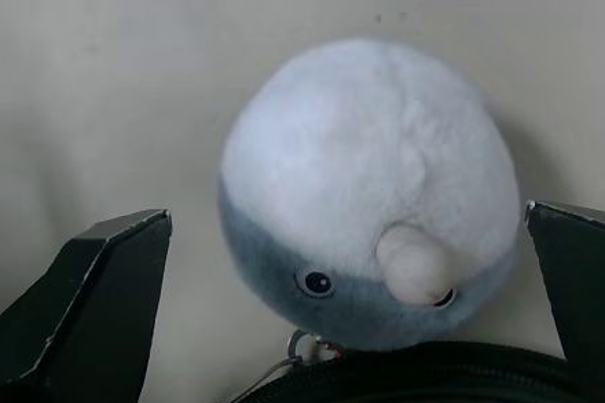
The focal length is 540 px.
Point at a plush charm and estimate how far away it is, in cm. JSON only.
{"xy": [370, 186], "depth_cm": 11.8}
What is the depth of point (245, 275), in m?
0.14
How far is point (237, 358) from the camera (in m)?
0.17
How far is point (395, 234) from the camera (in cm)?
11.6
